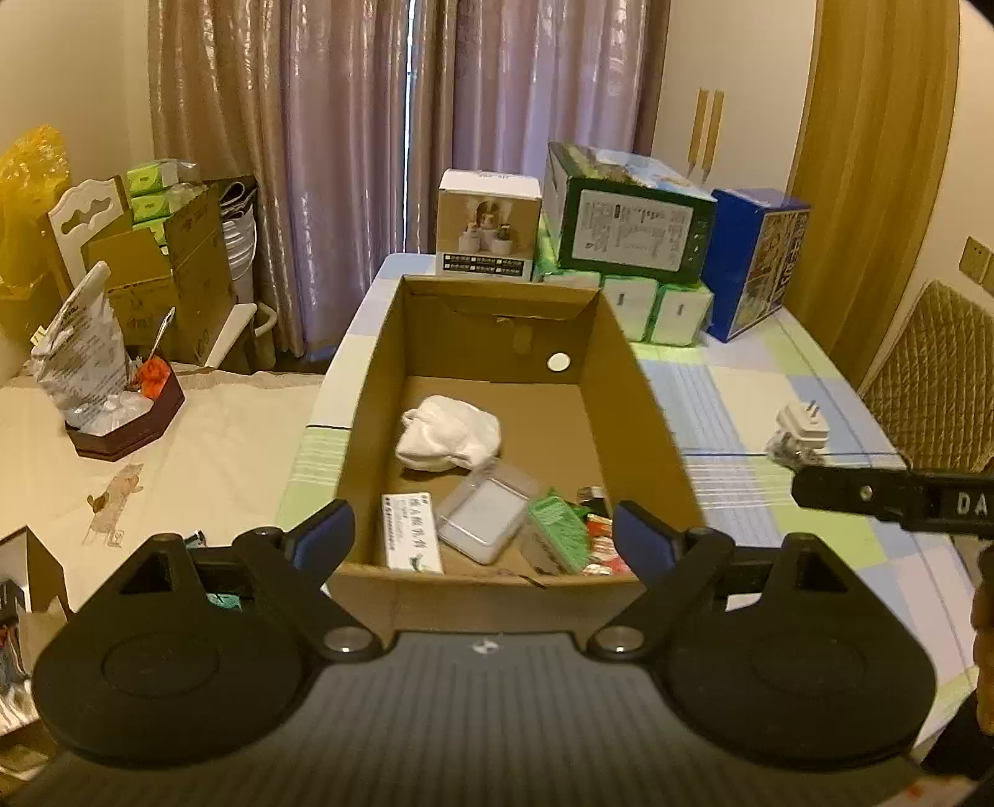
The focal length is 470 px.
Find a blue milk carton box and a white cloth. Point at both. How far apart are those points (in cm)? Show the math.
Blue milk carton box: at (761, 225), depth ≈ 54.2 cm
White cloth: at (446, 432), depth ≈ 41.5 cm
Difference in the image plane ≈ 50.5 cm
Depth difference = 54.2 - 41.5 = 12.7 cm
Total distance = √(difference in the image plane² + depth difference²) = √(50.5² + 12.7²) = 52.1 cm
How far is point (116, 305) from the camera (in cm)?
84.9
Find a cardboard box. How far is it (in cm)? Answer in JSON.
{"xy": [588, 424], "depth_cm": 49.8}
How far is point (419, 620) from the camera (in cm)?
23.3
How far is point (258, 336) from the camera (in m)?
1.49
